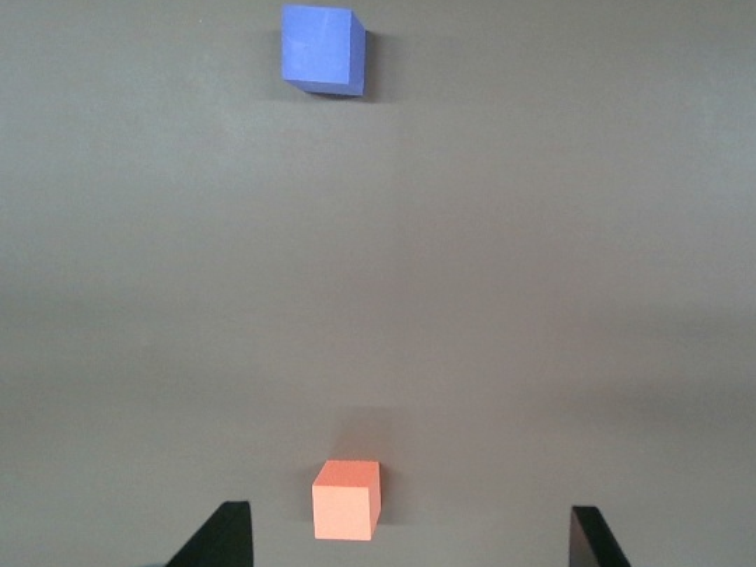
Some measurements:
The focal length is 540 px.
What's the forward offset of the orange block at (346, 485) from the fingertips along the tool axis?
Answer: 0.389 metres
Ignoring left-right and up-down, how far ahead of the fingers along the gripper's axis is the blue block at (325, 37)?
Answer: 0.327 metres
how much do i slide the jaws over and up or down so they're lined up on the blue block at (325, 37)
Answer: left 0.093 metres / up 0.263 metres
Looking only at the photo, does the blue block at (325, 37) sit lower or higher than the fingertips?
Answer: higher
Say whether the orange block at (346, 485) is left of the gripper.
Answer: yes
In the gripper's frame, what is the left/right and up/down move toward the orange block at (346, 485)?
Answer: left 0.096 metres / down 0.161 metres
